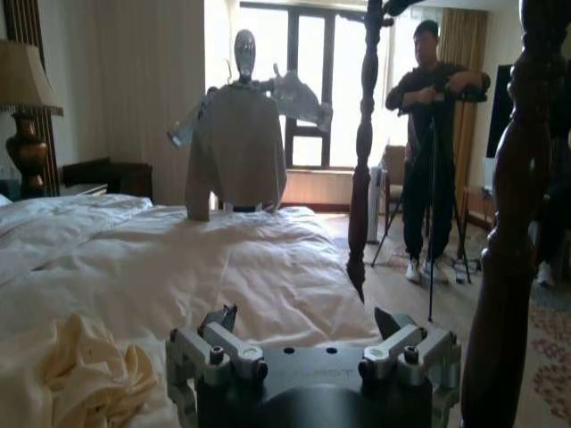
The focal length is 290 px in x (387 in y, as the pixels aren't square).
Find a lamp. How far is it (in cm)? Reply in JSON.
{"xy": [27, 93], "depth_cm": 184.8}
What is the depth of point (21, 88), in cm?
183.5
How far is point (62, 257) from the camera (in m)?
1.002
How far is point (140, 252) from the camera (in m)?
1.079
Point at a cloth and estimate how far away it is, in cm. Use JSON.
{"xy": [236, 162], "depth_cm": 152.5}
